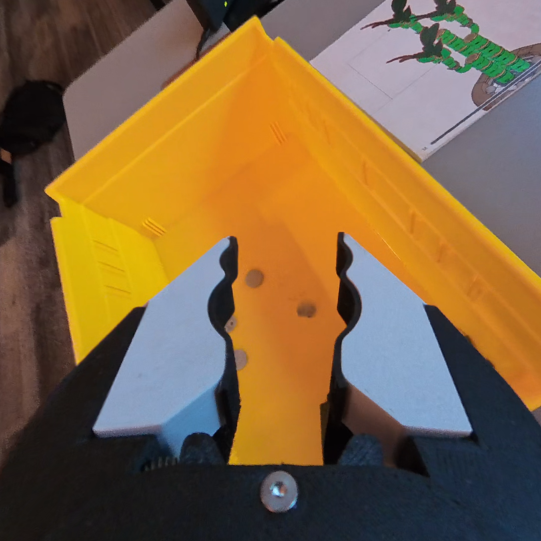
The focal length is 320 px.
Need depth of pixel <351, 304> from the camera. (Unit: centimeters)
9.9 cm
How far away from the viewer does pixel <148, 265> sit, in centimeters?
31.0 cm
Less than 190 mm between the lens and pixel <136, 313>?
yes
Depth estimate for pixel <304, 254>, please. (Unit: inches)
10.6 in
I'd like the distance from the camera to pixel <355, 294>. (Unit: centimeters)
9.6 cm
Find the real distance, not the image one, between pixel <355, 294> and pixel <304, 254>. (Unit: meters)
0.173 m
